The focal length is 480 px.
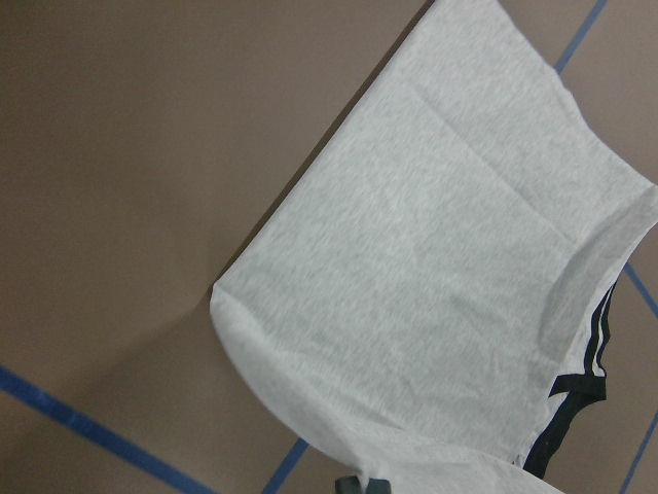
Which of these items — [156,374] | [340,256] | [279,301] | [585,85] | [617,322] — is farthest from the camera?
[617,322]

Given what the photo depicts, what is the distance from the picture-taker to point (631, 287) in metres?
0.534

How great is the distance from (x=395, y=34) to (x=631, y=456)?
1.757 ft

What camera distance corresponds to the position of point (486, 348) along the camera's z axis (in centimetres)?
41.5

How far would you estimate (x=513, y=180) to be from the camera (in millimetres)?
422

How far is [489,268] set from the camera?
1.357 feet

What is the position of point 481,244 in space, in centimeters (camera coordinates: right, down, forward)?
(13.0, -0.5, 40.8)

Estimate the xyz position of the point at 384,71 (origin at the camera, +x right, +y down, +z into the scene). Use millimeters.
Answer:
(41, -133, 356)

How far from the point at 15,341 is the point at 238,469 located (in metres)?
0.158

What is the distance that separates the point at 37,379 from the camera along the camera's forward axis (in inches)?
10.48

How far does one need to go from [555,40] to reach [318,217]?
1.015ft

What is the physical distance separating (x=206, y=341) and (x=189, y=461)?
77 millimetres

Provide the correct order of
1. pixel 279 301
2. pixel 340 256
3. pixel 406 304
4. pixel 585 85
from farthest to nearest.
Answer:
pixel 585 85 → pixel 406 304 → pixel 340 256 → pixel 279 301

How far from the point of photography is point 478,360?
0.411m

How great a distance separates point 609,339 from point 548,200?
188 millimetres

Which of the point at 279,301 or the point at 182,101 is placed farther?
the point at 279,301

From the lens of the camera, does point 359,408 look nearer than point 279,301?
No

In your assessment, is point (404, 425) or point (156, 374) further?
point (404, 425)

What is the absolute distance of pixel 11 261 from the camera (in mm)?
257

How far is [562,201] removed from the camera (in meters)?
0.450

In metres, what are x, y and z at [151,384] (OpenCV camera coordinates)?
(-0.110, 0.083, 0.297)

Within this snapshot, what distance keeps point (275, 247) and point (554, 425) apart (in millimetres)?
338

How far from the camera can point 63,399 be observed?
0.273 m
